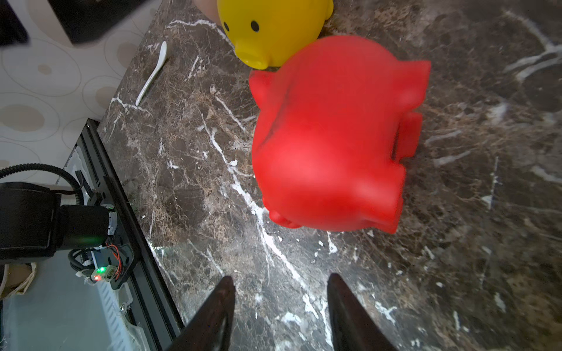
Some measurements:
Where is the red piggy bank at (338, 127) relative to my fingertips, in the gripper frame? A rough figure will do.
0.03 m right, 0.07 m up and 0.03 m forward
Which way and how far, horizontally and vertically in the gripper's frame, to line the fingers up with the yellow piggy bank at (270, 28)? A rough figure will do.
0.01 m left and 0.12 m up
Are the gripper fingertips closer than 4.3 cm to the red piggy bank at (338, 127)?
nope
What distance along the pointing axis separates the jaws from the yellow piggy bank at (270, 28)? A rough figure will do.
0.13 m
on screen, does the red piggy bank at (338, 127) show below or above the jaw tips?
above
